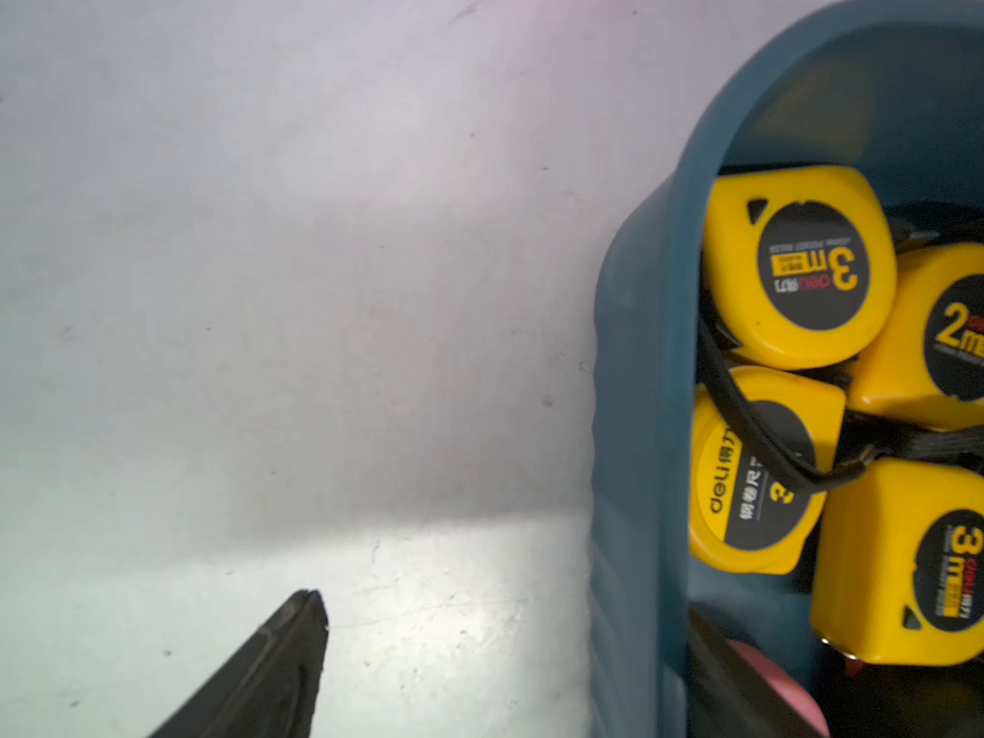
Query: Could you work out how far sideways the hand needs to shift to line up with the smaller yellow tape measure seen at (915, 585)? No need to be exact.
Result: Right 0.11 metres
